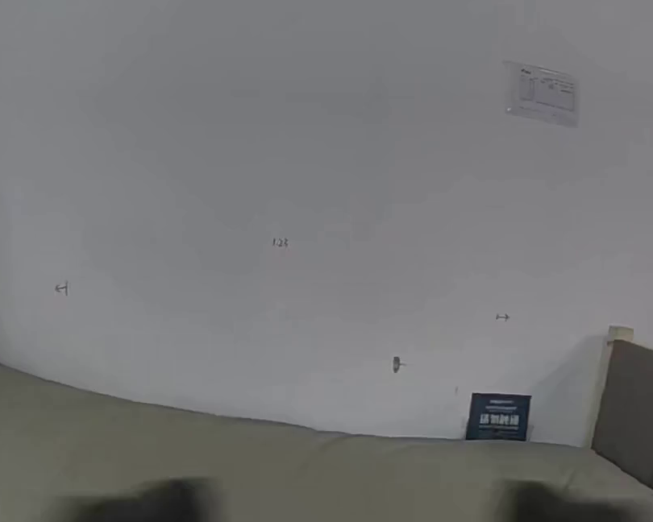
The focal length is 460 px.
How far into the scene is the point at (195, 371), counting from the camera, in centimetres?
118.9 cm from the camera.

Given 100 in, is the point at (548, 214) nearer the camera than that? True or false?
True.

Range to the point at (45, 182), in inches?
It's about 47.3 in away.

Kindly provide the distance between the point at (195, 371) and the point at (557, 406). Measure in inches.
About 40.3 in apart.

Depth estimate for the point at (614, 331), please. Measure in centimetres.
I'd estimate 108.6 cm.

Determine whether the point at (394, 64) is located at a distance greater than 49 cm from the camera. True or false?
True.

